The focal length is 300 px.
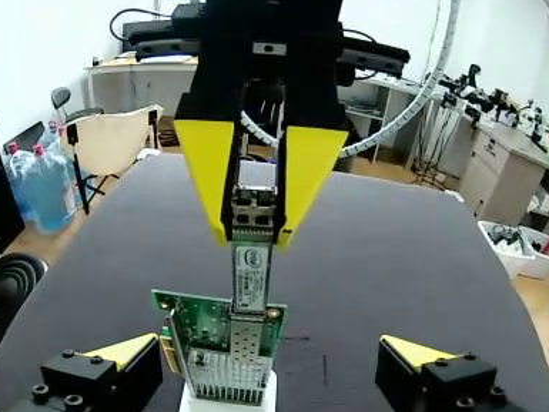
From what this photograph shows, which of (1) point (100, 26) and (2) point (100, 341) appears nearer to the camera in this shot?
(2) point (100, 341)

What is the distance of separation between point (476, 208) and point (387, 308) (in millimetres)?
1777

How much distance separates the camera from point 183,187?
487mm

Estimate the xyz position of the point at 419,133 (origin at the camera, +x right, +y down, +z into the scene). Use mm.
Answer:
(1306, -675, 2431)

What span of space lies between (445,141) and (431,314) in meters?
2.284

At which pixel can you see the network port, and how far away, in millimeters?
(244,338), 138 millimeters

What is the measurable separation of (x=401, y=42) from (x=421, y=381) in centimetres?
297.2

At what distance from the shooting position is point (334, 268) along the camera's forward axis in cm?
36.9

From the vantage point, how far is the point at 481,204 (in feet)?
5.216

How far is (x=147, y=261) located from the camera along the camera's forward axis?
34.1 centimetres

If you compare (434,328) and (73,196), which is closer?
(434,328)

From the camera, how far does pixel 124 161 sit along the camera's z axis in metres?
1.287

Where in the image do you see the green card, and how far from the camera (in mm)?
[184,310], 136 mm

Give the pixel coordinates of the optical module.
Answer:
(250,264)

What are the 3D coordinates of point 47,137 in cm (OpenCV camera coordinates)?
(-144.0, -47.4, 148.6)

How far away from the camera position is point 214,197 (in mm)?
103

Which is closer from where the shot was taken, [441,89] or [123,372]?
[123,372]

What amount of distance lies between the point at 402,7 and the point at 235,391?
3039 mm

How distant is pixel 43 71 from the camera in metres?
1.610

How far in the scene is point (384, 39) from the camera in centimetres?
232.4
